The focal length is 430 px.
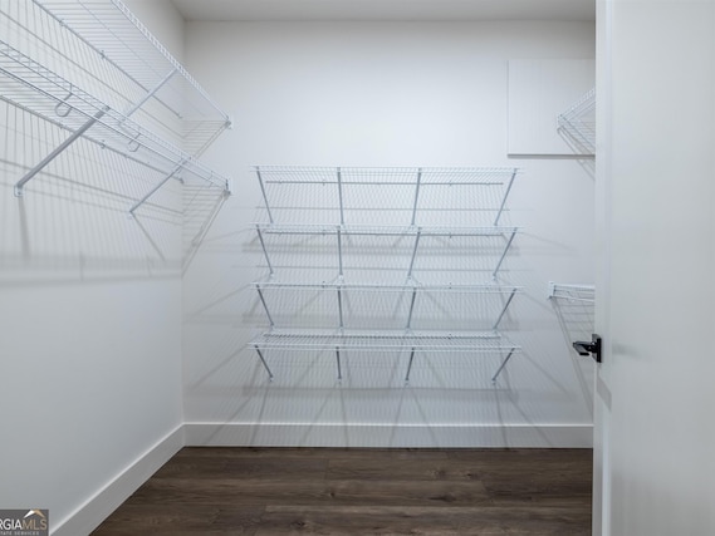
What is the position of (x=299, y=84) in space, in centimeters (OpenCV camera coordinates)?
(-34, -109, 254)

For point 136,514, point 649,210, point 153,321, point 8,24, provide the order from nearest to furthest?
point 649,210 < point 8,24 < point 136,514 < point 153,321

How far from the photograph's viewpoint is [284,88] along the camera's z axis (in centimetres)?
254

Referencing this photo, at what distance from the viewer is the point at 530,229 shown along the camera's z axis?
252 centimetres

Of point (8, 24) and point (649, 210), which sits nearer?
point (649, 210)

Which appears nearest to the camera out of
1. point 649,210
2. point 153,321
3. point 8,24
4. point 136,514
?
point 649,210

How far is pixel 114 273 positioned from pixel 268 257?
2.70 ft

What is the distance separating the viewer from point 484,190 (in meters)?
2.51

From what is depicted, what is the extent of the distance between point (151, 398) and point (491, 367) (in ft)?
6.19

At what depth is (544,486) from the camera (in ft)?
6.79

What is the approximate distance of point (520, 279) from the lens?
252cm

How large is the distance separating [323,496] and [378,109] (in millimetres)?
2096

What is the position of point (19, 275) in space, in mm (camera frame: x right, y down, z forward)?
(-1076, 24, 1393)

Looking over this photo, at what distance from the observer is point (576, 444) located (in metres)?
2.49

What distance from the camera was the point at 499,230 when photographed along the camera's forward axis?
233 cm

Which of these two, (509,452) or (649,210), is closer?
(649,210)

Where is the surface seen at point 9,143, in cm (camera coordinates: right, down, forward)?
(-107, -39, 135)

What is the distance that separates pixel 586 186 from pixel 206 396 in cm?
260

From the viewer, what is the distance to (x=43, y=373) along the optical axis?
58.5 inches

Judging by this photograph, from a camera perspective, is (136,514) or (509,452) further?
(509,452)

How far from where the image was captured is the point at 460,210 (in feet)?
8.22

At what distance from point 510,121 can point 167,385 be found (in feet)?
8.14

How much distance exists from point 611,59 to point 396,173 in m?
1.48
